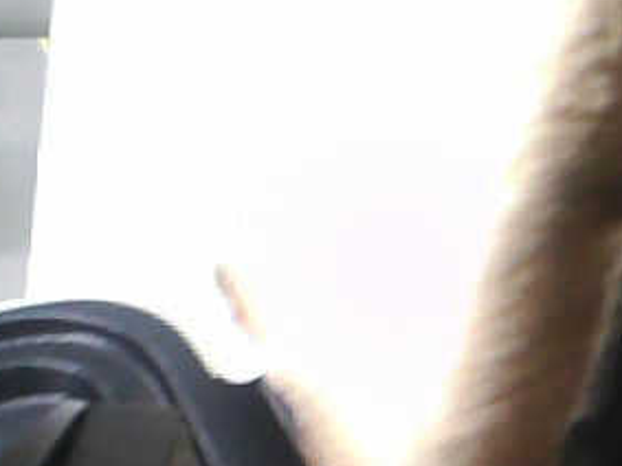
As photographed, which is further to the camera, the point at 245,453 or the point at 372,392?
the point at 245,453

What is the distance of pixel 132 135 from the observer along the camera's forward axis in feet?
1.529

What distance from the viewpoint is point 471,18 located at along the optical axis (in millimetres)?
121

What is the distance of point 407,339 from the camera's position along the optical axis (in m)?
0.131

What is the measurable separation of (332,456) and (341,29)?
6.1cm

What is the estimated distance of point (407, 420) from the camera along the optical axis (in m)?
0.131

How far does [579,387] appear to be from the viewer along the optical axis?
120mm

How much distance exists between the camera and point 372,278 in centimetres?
14.2

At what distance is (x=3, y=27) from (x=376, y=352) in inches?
40.37

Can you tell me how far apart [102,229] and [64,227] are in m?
0.063

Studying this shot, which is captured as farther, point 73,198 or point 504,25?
point 73,198

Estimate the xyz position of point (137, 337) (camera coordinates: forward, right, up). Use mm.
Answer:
(257, -41, -25)

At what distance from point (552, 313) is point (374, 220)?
0.034 m

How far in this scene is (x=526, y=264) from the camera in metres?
0.113

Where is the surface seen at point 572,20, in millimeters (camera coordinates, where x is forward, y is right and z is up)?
(105, 26, 21)

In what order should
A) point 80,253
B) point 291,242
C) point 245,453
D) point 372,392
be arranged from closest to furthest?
point 372,392 < point 291,242 < point 245,453 < point 80,253

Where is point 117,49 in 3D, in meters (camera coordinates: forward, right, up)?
(0.477, -0.083, 0.079)

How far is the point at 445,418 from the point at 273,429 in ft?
0.287

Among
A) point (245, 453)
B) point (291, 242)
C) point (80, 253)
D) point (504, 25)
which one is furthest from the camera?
point (80, 253)

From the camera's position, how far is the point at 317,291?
0.159m

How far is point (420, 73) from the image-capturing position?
13.2 centimetres

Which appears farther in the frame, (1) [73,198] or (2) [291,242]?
(1) [73,198]
